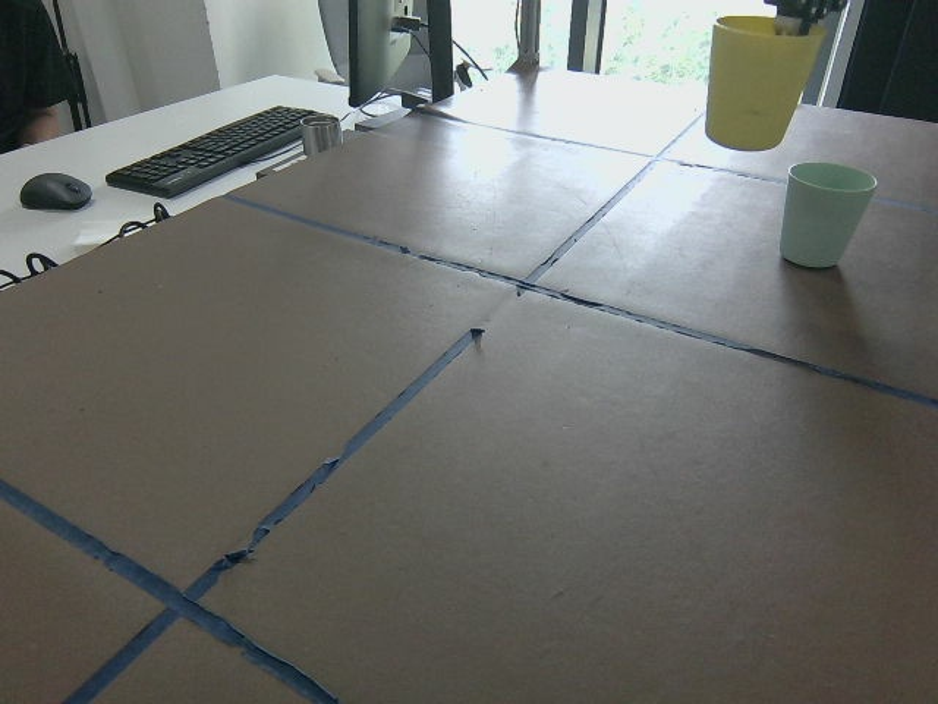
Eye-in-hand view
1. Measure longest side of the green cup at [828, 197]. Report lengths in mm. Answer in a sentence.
It measures roughly 98 mm.
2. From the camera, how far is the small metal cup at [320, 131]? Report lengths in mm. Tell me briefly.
Roughly 958 mm.
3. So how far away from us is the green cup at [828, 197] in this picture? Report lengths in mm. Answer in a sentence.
I'd say 609 mm.
